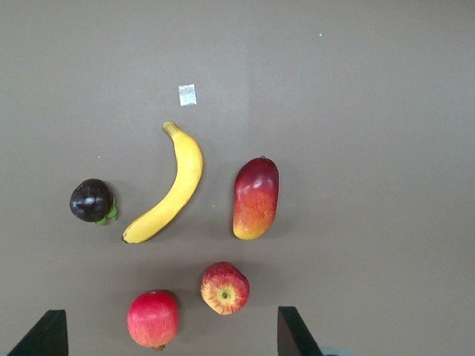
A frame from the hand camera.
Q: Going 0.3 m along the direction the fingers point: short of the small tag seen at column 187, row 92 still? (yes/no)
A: yes
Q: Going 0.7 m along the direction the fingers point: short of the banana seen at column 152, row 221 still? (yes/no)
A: no
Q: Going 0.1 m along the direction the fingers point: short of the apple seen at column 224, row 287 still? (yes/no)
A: yes
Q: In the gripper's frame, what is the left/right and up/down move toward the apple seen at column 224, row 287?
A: right: 4.7 cm and down: 11.5 cm
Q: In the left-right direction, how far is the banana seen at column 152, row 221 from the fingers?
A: left: 5.5 cm
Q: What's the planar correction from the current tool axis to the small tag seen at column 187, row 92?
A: left: 0.5 cm and up: 16.2 cm
